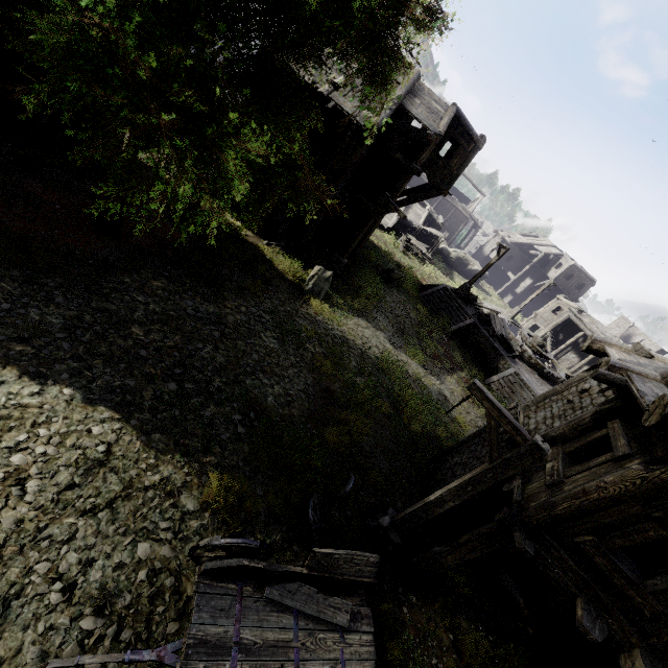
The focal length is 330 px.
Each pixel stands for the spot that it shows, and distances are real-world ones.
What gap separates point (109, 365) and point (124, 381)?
18.9 inches

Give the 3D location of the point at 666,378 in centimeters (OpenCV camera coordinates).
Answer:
(629, 84, 632)

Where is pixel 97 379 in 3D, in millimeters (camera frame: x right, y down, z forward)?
(-4579, 879, 6469)

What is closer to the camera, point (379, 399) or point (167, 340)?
point (167, 340)

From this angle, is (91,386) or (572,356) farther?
(572,356)

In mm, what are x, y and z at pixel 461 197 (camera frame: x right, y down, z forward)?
(20002, -21308, 52250)

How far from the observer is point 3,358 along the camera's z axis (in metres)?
5.77

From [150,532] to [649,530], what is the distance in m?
7.67

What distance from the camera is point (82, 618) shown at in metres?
4.09

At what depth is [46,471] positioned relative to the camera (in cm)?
495

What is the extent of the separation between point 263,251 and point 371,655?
13619 millimetres

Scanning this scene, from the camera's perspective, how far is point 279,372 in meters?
9.91

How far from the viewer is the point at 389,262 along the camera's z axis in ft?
88.1

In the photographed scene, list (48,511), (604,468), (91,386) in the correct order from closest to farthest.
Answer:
(48,511), (604,468), (91,386)

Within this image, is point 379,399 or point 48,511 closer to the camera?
point 48,511

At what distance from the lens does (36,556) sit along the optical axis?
424 centimetres

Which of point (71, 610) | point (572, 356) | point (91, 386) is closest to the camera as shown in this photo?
point (71, 610)

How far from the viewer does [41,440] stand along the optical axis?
518 cm

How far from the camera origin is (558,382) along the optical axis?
80.0 ft

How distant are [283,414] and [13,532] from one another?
5.27 metres

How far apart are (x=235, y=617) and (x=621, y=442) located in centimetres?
679

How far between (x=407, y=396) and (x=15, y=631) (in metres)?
11.2

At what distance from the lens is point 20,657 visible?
3625 millimetres
